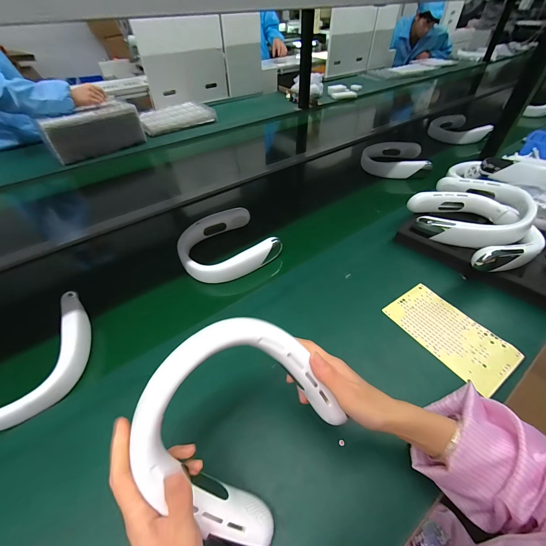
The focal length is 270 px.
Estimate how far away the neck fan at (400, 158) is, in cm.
89.1
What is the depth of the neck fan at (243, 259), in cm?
59.8
